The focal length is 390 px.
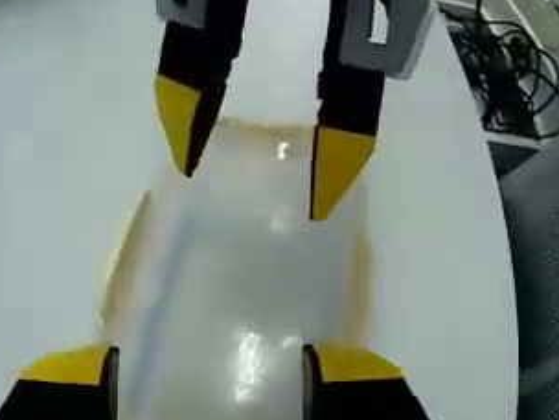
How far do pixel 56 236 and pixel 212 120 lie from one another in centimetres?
16.8

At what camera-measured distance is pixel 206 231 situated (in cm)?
25.8

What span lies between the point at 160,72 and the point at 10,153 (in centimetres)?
23.7

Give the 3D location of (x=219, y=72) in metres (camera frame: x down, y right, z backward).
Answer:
(-0.053, -0.023, -0.144)

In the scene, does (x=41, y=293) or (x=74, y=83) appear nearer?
(x=41, y=293)

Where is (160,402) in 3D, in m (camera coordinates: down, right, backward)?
(0.114, -0.065, -0.200)

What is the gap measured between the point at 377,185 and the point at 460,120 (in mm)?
114

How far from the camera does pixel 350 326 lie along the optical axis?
0.750ft

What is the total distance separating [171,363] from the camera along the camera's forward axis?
0.697 ft

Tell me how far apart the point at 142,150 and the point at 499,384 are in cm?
31.1

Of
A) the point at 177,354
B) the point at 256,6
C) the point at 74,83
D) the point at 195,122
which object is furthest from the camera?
the point at 256,6

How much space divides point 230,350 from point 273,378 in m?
0.030

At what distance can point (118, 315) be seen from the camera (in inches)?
8.84

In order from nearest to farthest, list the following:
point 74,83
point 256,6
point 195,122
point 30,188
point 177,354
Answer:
point 195,122 → point 177,354 → point 30,188 → point 74,83 → point 256,6

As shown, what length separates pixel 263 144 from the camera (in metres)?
0.295

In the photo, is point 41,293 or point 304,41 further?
point 304,41

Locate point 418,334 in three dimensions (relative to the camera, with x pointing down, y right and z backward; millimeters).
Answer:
(79, 88, -226)

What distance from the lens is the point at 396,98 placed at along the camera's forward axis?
0.325m

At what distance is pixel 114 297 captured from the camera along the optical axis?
0.756 ft

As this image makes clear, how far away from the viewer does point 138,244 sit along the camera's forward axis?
25.0cm

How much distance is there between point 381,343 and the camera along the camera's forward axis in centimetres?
22.4

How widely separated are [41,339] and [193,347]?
0.103m

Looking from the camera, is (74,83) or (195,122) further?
(74,83)
